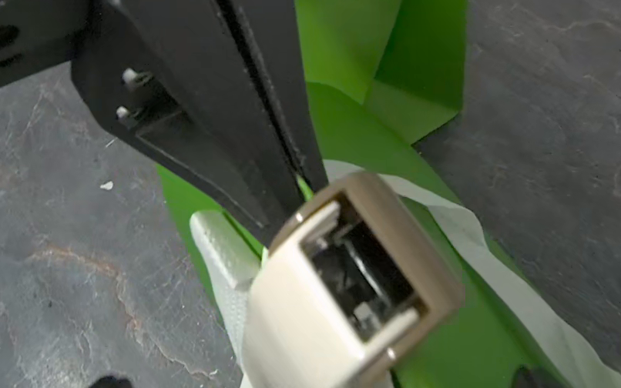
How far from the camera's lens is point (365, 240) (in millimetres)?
93

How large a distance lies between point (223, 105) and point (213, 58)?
1.0cm

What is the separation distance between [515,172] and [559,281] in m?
0.079

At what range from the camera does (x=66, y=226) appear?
0.425 metres

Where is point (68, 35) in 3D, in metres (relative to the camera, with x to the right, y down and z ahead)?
(-0.060, -0.038, 0.126)

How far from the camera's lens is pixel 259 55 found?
0.121 meters

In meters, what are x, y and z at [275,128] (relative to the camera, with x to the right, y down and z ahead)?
(-0.009, -0.016, 0.127)

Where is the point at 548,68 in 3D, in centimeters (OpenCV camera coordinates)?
(20.3, -10.2, 42.7)

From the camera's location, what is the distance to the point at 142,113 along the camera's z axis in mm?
146

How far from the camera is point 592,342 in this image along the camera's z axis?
34.0 cm

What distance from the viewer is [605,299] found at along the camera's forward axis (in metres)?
0.349

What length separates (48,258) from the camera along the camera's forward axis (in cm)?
41.5

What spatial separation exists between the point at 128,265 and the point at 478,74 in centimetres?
31.7

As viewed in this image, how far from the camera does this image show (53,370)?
0.380 meters

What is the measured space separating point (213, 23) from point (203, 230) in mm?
68

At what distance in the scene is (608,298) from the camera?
0.348 metres
